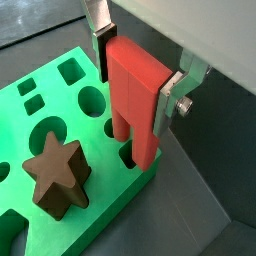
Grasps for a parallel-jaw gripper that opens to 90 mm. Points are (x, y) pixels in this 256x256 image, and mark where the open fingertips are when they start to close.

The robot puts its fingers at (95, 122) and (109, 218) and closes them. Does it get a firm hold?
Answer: No

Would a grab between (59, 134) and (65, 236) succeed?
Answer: Yes

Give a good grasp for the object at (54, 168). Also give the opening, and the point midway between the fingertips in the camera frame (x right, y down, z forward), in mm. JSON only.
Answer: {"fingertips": [[31, 215], [89, 145]], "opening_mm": 77, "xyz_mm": [-66, 40, 167]}

